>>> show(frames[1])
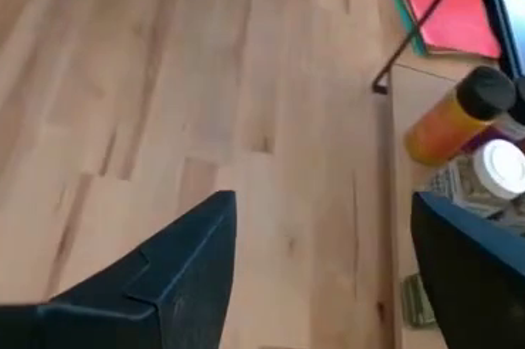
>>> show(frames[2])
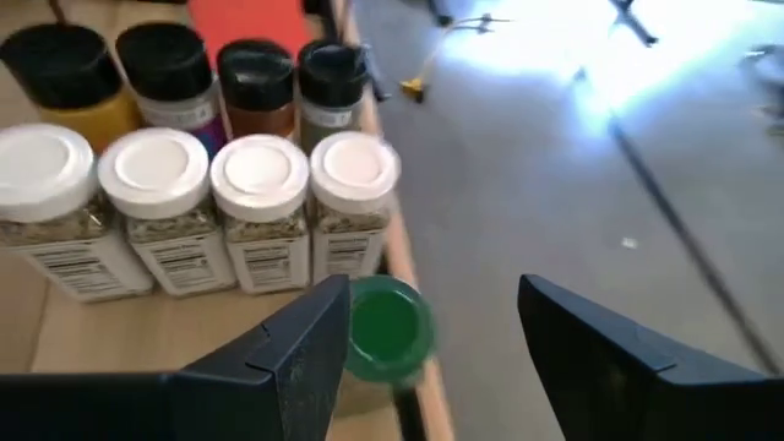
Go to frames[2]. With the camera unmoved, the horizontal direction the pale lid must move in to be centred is right.
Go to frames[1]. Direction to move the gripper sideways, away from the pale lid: left.
